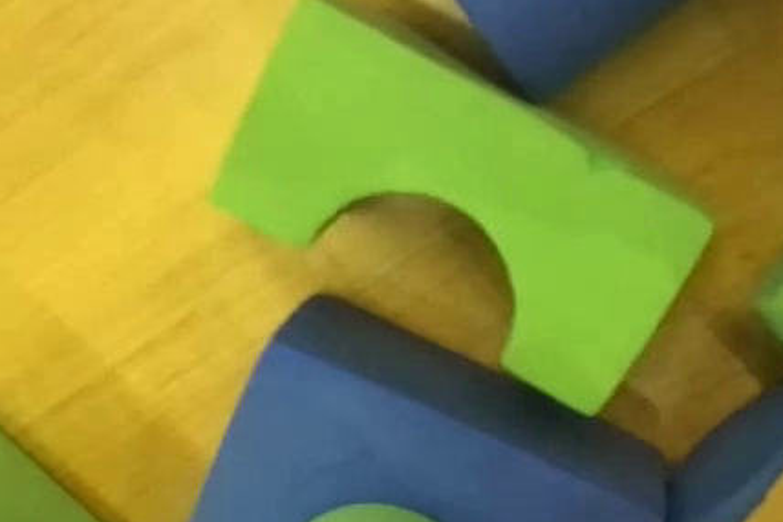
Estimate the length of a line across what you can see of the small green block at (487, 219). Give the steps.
Real size ≈ 7.4 cm
Opposite edges: (255, 90), (663, 317)
Apparent size = √((663 − 255)² + (317 − 90)²) = 467 px
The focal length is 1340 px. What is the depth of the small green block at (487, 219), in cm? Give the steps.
Depth = focal length × real size / apparent size = 1340 × 7.4 / 467 = 21.2 cm
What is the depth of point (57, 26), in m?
0.258
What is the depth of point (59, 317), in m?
0.277
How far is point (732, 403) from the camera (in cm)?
25.3
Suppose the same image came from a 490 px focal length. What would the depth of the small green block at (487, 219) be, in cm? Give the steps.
Depth = focal length × real size / apparent size = 490 × 7.4 / 467 = 7.8 cm
